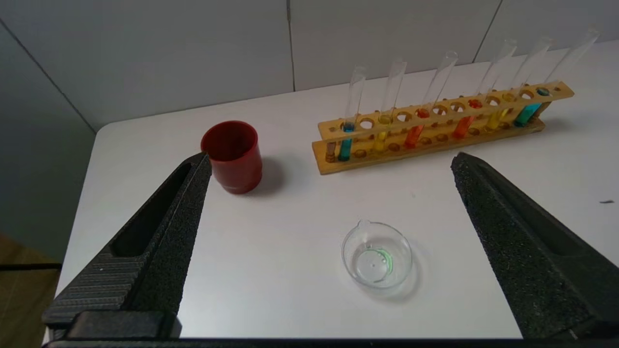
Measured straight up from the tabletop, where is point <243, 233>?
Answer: 0.0 cm
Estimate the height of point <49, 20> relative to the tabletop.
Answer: 19.2 cm
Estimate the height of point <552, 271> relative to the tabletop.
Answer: 34.3 cm
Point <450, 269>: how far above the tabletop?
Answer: 0.0 cm
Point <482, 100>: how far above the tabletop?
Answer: 8.8 cm
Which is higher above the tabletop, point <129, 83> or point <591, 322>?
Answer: point <591, 322>
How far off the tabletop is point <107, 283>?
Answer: 34.9 cm
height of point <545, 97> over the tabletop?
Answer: 8.1 cm
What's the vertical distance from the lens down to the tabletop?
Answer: 41.8 cm
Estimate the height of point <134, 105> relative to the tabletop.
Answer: 1.6 cm
